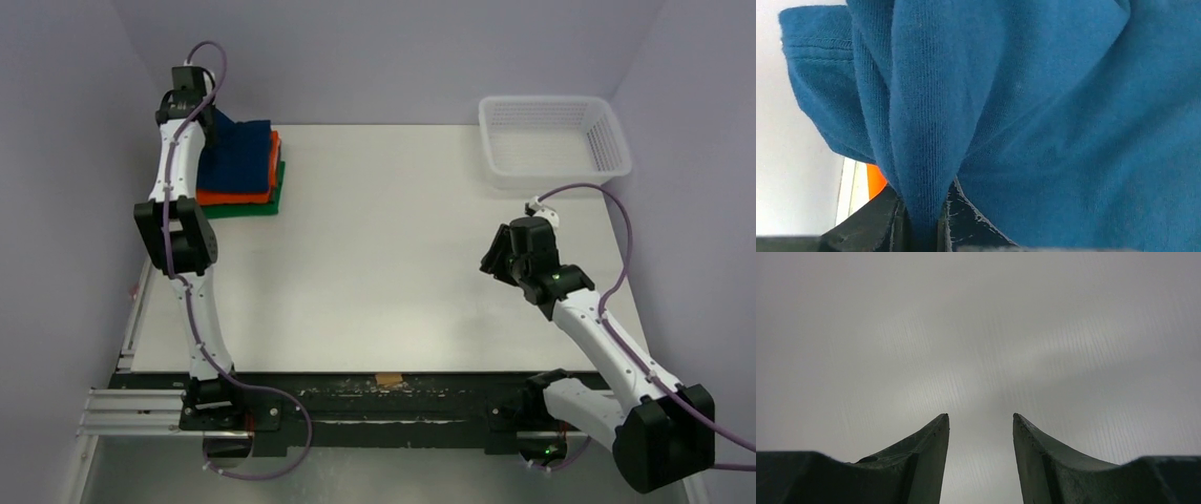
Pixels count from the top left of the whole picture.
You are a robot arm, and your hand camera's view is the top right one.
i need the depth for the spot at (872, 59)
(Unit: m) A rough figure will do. About 0.11 m.
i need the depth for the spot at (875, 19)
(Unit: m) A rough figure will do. About 0.10 m.
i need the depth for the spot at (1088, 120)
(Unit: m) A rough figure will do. About 0.18 m.
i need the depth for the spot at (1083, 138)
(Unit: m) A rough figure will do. About 0.18 m.
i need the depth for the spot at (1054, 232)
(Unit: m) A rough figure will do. About 0.17 m.
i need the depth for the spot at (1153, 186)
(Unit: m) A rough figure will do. About 0.18 m.
